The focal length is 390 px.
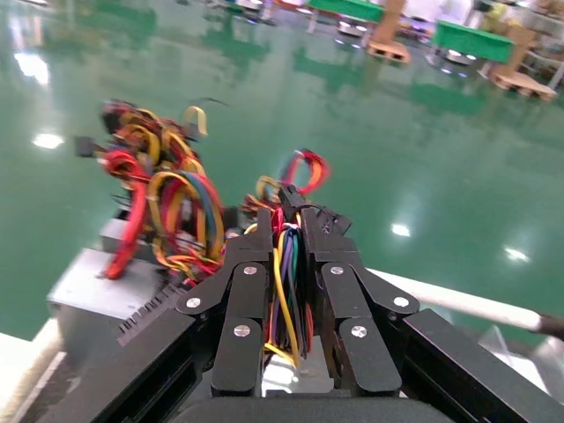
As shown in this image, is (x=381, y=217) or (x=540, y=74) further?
(x=540, y=74)

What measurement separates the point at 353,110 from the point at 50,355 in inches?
131.67

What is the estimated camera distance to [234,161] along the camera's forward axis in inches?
93.68

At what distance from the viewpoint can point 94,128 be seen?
2.22 metres

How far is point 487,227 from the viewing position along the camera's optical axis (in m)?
2.48

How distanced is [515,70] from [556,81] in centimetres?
79.0

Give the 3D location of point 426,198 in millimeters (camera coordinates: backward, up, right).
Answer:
(-2585, 84, 946)

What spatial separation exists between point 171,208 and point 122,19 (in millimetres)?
4355

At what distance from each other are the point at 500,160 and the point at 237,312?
3.74 meters

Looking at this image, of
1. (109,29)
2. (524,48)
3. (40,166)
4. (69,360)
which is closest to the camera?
(69,360)

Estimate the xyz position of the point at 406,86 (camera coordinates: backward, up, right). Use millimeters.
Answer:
(-4275, 1362, 1355)

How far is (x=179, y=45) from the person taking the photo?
12.155ft

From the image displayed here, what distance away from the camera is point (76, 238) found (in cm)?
154.9

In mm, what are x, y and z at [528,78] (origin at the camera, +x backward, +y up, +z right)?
(-5595, 1874, 3472)

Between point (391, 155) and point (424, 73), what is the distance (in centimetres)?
246.1

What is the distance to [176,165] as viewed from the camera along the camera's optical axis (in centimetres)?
39.9

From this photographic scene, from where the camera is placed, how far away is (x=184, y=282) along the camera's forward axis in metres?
0.33

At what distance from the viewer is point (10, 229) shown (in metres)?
1.50

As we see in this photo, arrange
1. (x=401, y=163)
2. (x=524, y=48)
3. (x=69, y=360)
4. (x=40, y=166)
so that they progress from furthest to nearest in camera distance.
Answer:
(x=524, y=48) → (x=401, y=163) → (x=40, y=166) → (x=69, y=360)

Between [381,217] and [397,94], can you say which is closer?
[381,217]

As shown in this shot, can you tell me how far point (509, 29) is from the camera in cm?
529.2

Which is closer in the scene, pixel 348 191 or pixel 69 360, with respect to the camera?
pixel 69 360

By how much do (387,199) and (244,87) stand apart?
5.236 feet
